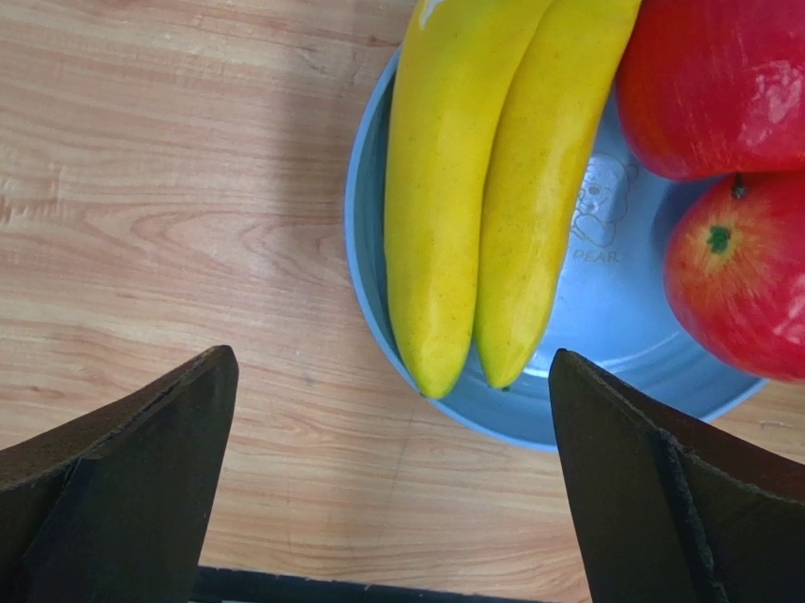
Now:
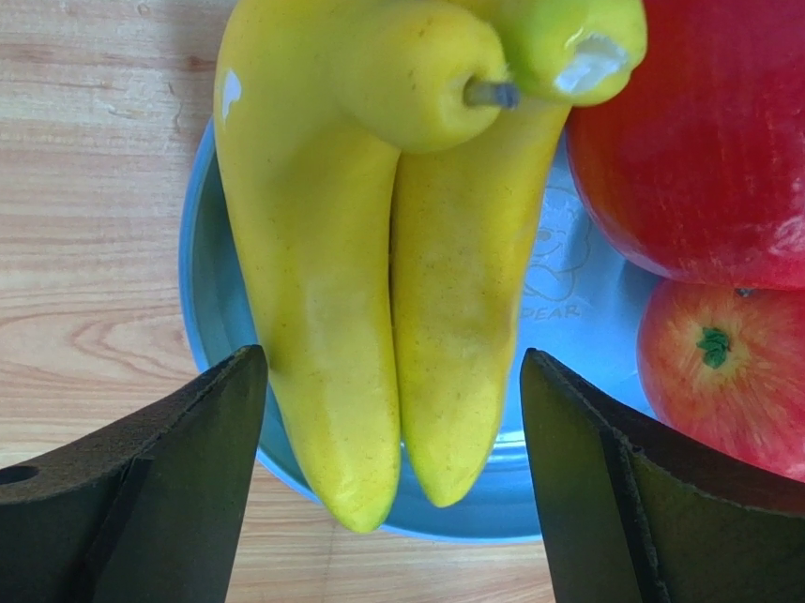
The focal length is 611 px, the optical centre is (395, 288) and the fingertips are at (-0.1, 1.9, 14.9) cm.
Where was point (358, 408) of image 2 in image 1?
[453, 270]
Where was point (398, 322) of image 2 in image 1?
[486, 214]
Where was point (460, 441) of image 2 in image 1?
[519, 319]
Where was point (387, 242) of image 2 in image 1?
[491, 146]
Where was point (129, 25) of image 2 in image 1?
[338, 12]
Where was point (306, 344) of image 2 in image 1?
[429, 205]
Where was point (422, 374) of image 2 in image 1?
[499, 258]
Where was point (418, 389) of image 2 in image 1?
[494, 271]
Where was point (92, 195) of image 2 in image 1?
[285, 123]
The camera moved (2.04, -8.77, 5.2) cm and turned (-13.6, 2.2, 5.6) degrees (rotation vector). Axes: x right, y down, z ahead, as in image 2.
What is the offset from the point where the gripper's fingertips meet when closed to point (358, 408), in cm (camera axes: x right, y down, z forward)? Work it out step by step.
Same point in image 1: (453, 270)
Lens distortion: small
With the camera's turn undone = (453, 270) rotated by (13.6, -2.2, -5.6) degrees = (422, 117)
Disparity in y = 117 - 408 = -291 px
Pixels from centre = 117 - 288 = -171 px
Depth = (focal length * move down - pixels from centre * move ahead) / disparity = (611 * (-8.77) - (-171) * 5.2) / (-291) = (-5358.47 - (-889.2)) / (-291) = -4469.27 / (-291) = 15.4 cm
Right of the camera = (x - centre x) * depth / focal length = (358 - 395) * 15.4 / 611 = -0.9 cm
Down from the camera = (y - centre y) * depth / focal length = (408 - 288) * 15.4 / 611 = 3.0 cm
Offset = (right, down, depth) - fingertips = (-0.9, 3.0, 15.4) - (-0.1, 1.9, 14.9) = (-0.8, 1.1, 0.5) cm
Between the fingers? maybe
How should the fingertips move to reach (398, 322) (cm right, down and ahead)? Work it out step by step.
Same point in image 1: (486, 214)
Lens distortion: small
With the camera's turn undone = (486, 214) rotated by (13.6, -2.2, -5.6) degrees = (451, 52)
Disparity in y = 52 - 322 = -270 px
Pixels from centre = 52 - 288 = -236 px
Depth = (focal length * move down - pixels from centre * move ahead) / disparity = (611 * (-8.77) - (-236) * 5.2) / (-270) = (-5358.47 - (-1227.2)) / (-270) = -4131.27 / (-270) = 15.3 cm
Right of the camera = (x - centre x) * depth / focal length = (398 - 395) * 15.3 / 611 = 0.1 cm
Down from the camera = (y - centre y) * depth / focal length = (322 - 288) * 15.3 / 611 = 0.9 cm
Offset = (right, down, depth) - fingertips = (0.1, 0.9, 15.3) - (-0.1, 1.9, 14.9) = (0.2, -1.0, 0.4) cm
Between the fingers? maybe
